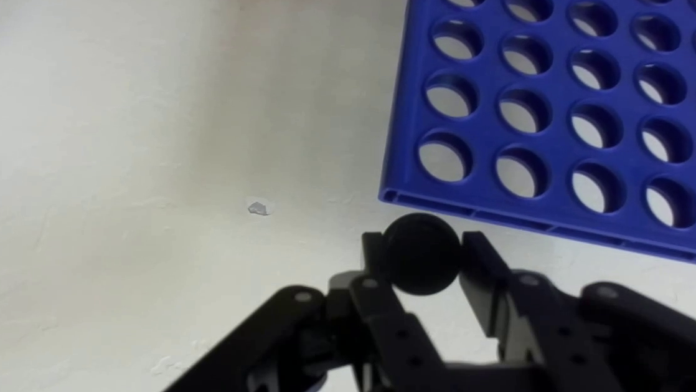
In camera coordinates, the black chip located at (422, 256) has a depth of 169 mm.
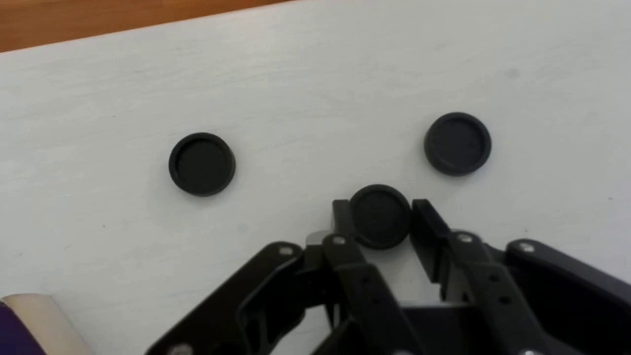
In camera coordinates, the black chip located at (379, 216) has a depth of 168 mm.
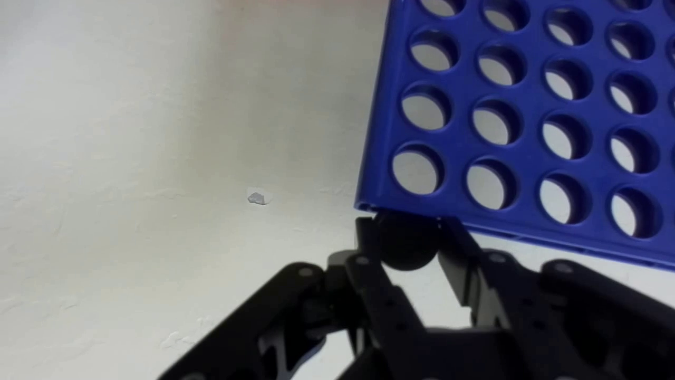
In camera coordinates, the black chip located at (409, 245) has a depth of 168 mm.
